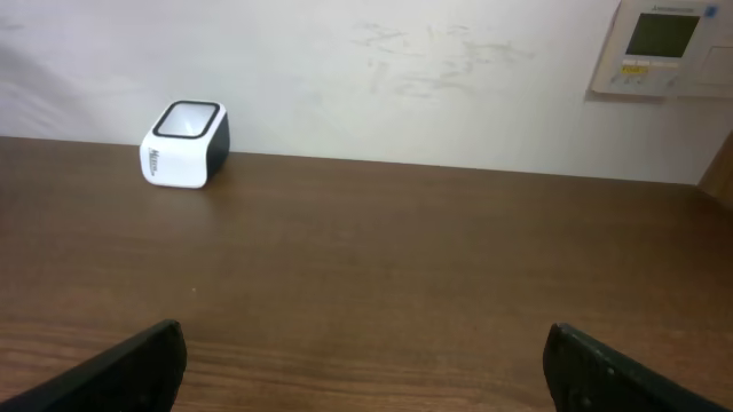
- The spot at (249,272) and the pale wall seen at (345,104): which is further from the camera? (Use 'n/a' if it's out of view.)
- The pale wall seen at (345,104).
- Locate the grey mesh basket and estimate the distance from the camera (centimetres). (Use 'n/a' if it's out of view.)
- n/a
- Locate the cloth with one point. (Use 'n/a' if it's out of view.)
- n/a
- Using depth, how far is the spot at (41,23) from the control panel seen at (663,47)? (Use 'n/a' if it's out of view.)
- Roughly 91.3 centimetres.
